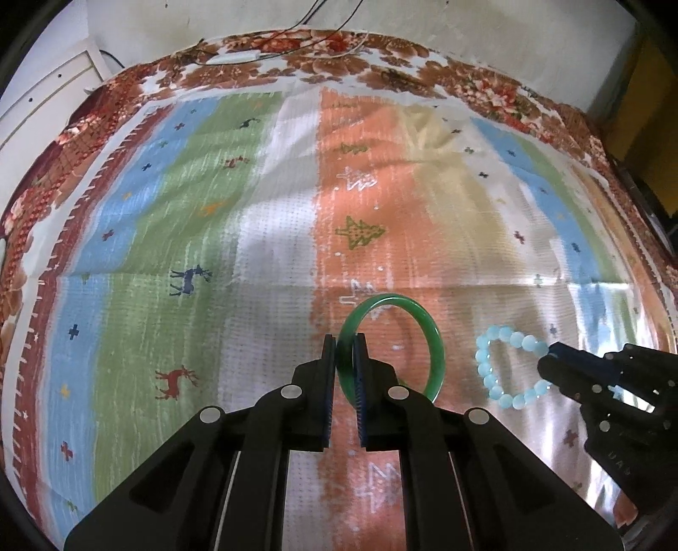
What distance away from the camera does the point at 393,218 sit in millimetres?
242

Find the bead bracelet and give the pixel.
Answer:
(492,377)

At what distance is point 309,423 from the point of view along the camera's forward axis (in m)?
0.069

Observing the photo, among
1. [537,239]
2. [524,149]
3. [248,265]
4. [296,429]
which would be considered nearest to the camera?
[296,429]

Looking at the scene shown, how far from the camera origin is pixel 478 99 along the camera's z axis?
49.9 cm

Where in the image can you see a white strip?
[237, 57]

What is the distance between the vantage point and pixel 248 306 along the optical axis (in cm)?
18.1

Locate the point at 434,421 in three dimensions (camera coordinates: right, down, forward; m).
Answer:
(0.026, 0.041, 0.064)

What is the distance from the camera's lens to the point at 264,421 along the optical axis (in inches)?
2.49

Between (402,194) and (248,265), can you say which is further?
(402,194)

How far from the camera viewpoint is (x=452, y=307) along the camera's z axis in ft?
0.660

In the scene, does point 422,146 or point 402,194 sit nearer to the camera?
point 402,194

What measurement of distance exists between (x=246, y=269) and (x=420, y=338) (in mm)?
144

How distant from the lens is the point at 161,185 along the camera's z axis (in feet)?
0.764

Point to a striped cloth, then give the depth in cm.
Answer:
[254,237], 20.9 cm

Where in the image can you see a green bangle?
[434, 339]

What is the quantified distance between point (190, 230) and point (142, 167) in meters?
0.176

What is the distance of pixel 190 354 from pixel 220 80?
57.9cm

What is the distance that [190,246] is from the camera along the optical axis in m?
0.196

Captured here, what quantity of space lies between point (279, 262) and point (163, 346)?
113 millimetres

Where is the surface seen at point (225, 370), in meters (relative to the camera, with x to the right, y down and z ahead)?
(-0.079, 0.060, 0.154)
